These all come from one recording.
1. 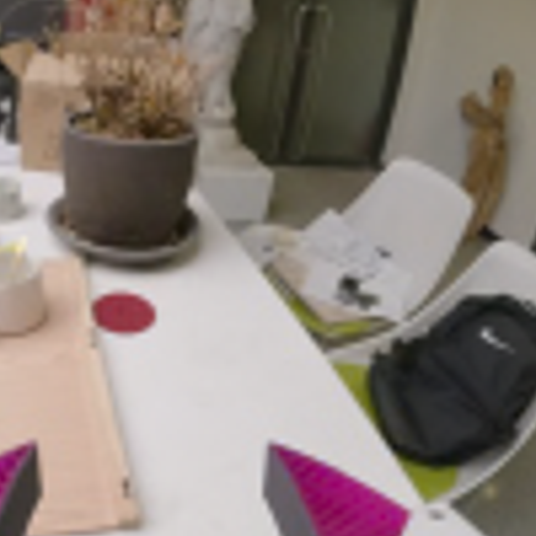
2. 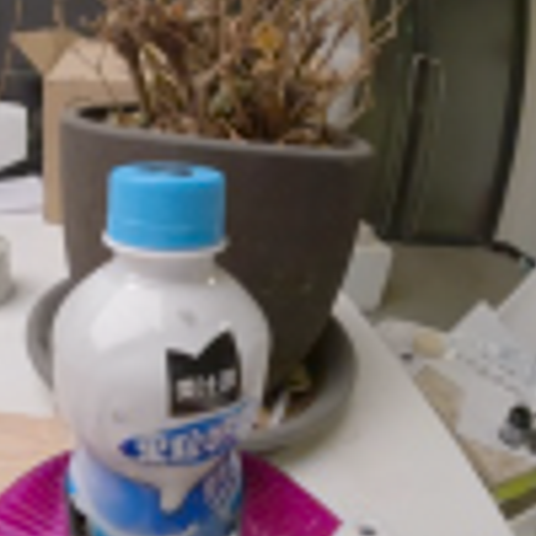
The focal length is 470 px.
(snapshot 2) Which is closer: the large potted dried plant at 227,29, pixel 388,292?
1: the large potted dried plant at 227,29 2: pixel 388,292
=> 1: the large potted dried plant at 227,29
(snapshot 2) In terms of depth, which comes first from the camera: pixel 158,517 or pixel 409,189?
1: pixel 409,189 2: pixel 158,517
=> 2: pixel 158,517
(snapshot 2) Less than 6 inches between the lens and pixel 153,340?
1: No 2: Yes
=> 2: Yes
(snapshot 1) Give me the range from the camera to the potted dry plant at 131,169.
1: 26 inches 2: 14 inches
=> 1: 26 inches
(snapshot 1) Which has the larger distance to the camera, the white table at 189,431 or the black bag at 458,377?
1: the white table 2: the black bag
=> 2: the black bag
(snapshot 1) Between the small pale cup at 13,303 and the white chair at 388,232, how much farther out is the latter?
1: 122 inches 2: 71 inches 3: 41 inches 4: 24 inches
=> 3: 41 inches
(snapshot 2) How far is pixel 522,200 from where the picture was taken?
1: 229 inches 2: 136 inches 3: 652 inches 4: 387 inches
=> 2: 136 inches
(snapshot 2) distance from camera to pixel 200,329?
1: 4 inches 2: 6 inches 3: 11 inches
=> 1: 4 inches
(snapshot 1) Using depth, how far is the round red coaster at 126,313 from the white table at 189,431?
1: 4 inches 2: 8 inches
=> 2: 8 inches
